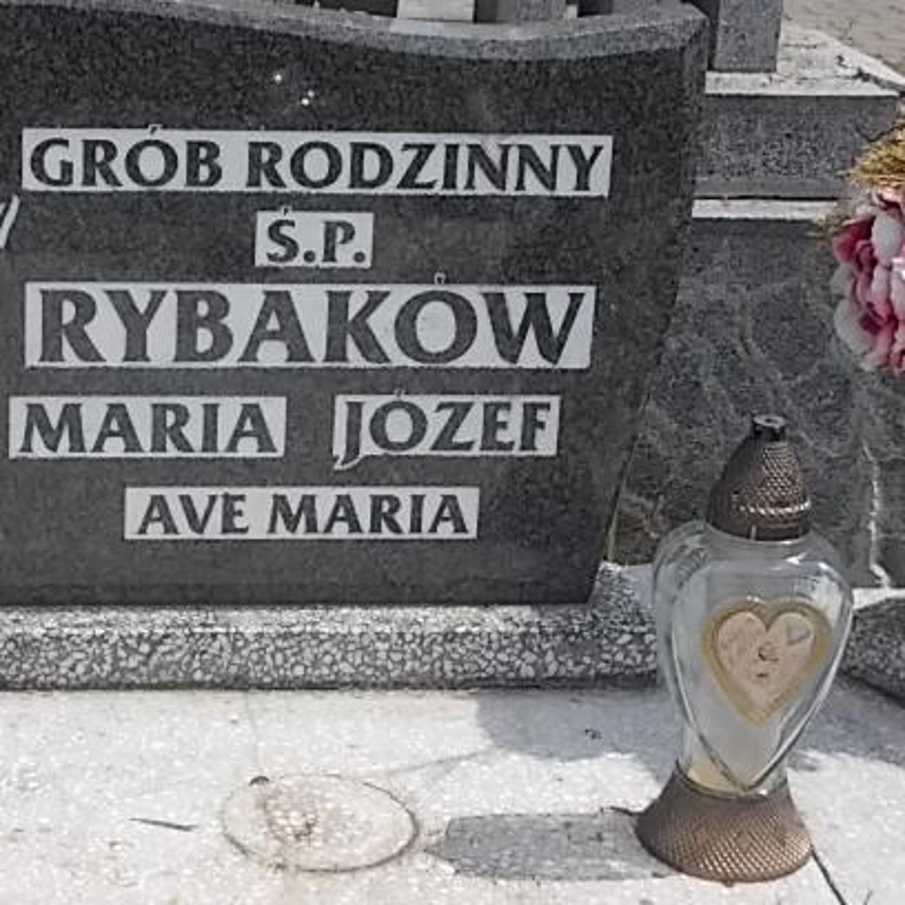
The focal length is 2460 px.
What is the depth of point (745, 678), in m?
1.68
